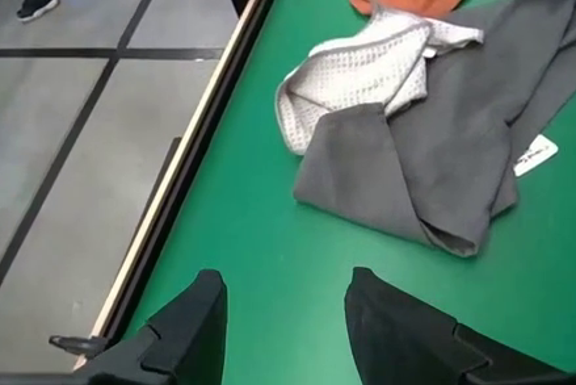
Which of the grey towel at (408, 172) and the white label sits nearer to my fingertips?
=> the grey towel
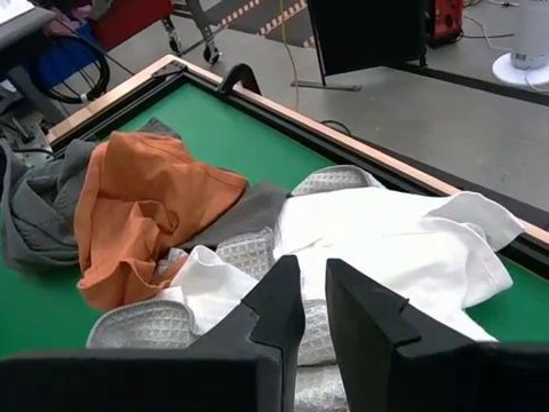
Which of the dark grey towel at (251, 216) and the rust orange towel at (156, 195) sits nearer to my fingertips?
=> the dark grey towel
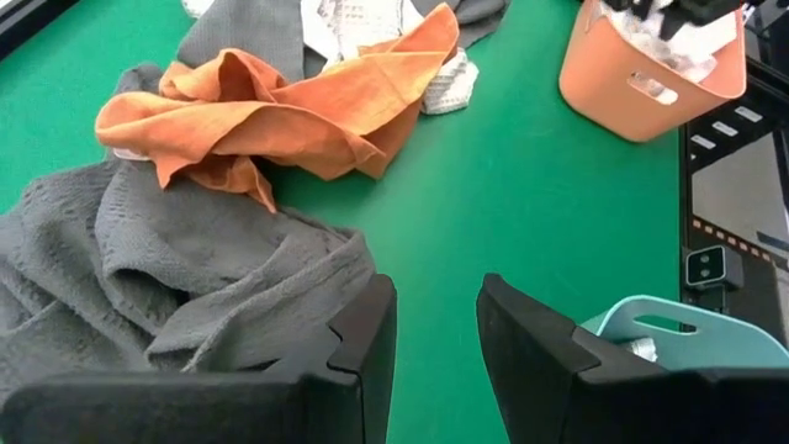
Which of the teal basket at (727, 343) and the light grey towel at (121, 250) sits nearer to my fingertips?
=> the light grey towel
